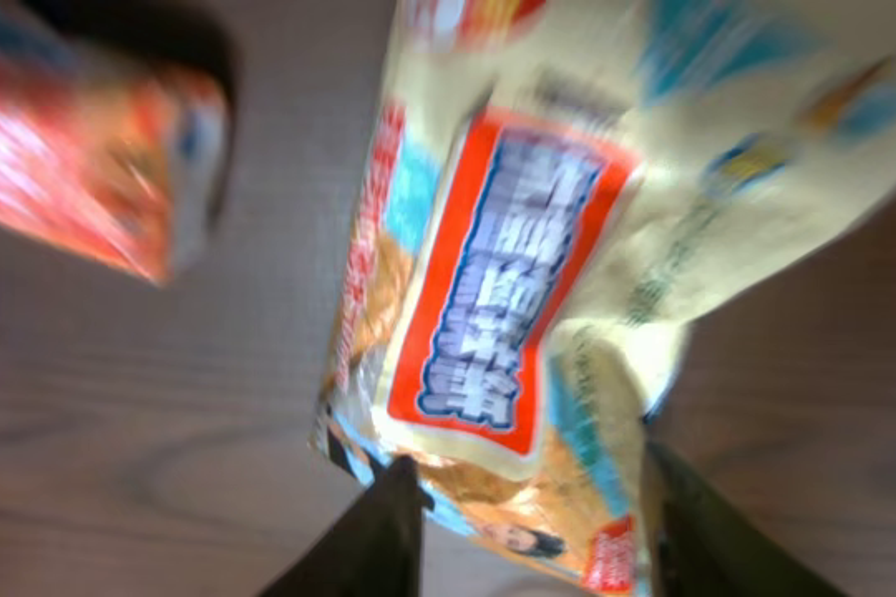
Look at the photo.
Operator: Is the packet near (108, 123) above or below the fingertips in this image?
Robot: above
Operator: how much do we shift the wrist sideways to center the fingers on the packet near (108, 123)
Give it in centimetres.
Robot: 9.4 centimetres to the left
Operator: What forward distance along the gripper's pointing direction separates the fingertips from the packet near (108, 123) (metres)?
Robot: 0.056 metres
